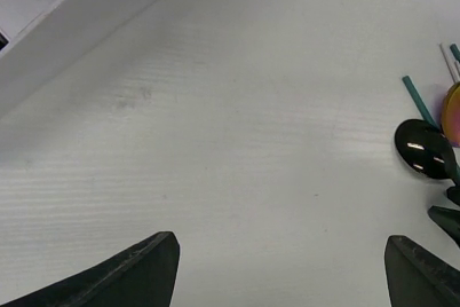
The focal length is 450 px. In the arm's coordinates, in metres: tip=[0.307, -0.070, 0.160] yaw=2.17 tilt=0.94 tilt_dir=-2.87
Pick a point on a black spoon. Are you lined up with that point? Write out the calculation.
Black spoon: pixel (425, 150)
Where the gripper would land if it went straight down: (196, 216)
Error right in the picture ≈ 0.164 m
Error up in the picture ≈ 0.047 m
Picture right, in the arm's axes = (cos(yaw), sin(yaw)) = (cos(2.17), sin(2.17)) = (-0.564, 0.826)
Picture up, in the arm's axes = (-sin(yaw), cos(yaw)) = (-0.826, -0.564)
Move = error right × picture right + error up × picture up = 0.164 × (-0.564, 0.826) + 0.047 × (-0.826, -0.564) = (-0.131, 0.109) m
Goal = tip + move = (0.307, -0.070) + (-0.131, 0.109) = (0.176, 0.039) m
Distance to move = √((-0.131)² + 0.109²) = 0.170 m
Lined up (within 0.02 m)? 0.170 ≥ 0.02, so no
